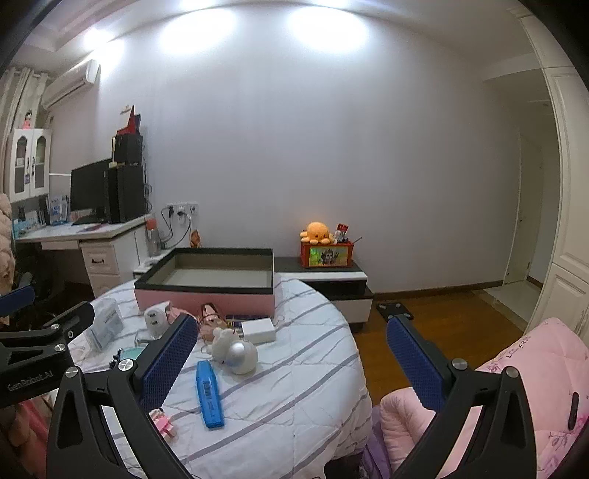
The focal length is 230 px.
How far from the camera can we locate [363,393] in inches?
9.98

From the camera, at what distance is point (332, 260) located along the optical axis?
1446 mm

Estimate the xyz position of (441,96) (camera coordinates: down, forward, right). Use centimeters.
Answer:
(-138.8, 132.0, 135.2)

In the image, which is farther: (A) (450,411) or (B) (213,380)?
(B) (213,380)

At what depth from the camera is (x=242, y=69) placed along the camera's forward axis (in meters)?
1.20

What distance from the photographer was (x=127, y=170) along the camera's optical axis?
1.10m

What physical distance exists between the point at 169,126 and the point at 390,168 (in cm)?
165.0

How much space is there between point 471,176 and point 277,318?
2.27 metres

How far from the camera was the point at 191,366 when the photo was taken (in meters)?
0.27

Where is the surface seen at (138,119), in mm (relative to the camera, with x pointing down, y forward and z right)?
(-919, 1104, -1045)

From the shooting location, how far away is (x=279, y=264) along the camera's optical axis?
147.8cm

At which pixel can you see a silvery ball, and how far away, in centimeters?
[236, 352], 26.2 centimeters

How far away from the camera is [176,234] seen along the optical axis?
1.50 m

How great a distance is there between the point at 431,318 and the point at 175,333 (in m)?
1.91

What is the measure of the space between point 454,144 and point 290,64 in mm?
1539

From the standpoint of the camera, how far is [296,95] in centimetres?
130.0

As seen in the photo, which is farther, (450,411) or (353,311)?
(353,311)

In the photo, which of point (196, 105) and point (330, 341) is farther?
point (196, 105)
